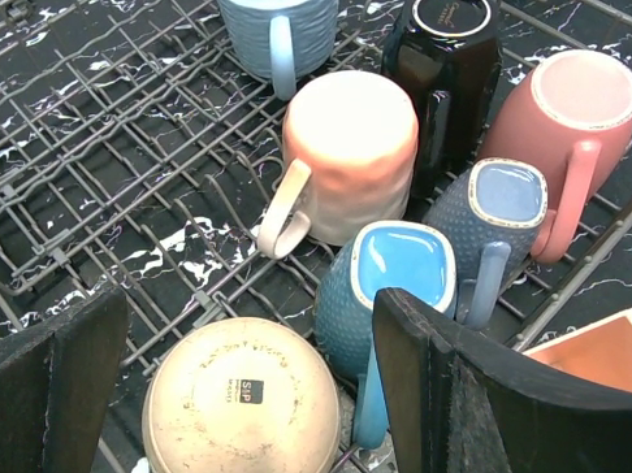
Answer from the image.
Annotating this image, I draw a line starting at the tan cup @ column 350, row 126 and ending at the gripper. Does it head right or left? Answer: left
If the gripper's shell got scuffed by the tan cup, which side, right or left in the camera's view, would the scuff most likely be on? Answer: right
